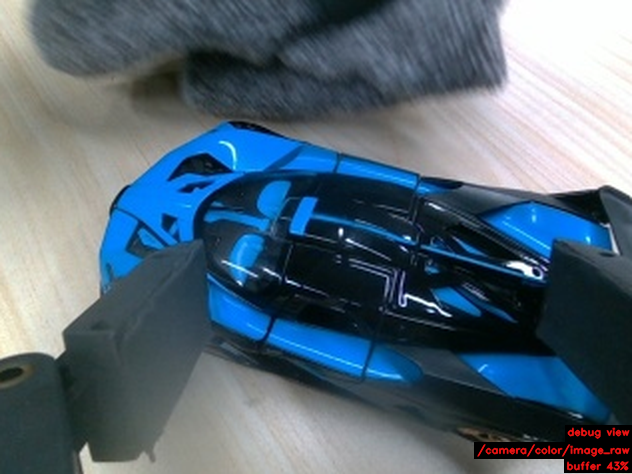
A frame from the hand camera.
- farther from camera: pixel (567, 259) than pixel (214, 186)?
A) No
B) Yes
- A
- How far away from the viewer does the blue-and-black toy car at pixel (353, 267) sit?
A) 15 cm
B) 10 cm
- B
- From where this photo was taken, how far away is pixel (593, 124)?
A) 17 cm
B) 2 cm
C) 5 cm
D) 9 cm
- A
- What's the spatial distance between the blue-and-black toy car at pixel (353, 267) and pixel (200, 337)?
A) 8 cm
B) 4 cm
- B
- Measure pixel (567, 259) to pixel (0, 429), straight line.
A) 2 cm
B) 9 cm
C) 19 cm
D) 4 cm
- B
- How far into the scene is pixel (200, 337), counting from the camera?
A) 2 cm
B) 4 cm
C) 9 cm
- C
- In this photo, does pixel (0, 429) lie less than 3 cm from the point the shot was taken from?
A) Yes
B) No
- B
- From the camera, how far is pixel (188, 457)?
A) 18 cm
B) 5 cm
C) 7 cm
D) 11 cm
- D
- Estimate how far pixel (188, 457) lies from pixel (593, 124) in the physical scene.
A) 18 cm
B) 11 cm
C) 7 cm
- A
